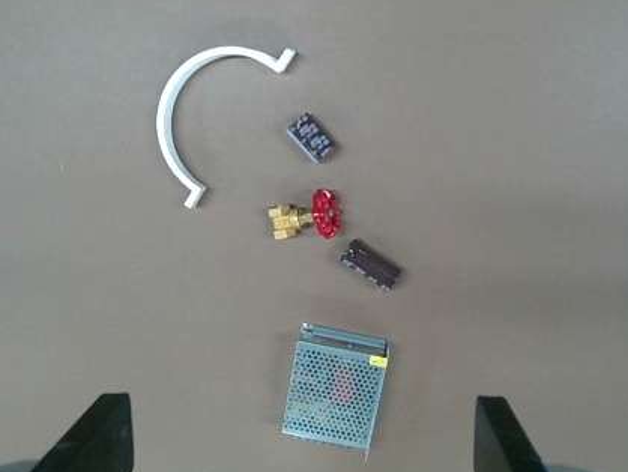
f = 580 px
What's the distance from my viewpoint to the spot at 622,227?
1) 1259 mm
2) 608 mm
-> 2) 608 mm
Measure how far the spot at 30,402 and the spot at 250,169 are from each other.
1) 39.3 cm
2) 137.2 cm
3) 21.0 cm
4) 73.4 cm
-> 1) 39.3 cm
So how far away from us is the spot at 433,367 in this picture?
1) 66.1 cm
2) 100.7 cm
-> 1) 66.1 cm
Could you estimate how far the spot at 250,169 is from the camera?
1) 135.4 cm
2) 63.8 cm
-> 2) 63.8 cm
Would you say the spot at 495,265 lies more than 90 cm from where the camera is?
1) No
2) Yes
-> 1) No
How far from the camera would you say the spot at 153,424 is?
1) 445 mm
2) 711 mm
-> 2) 711 mm
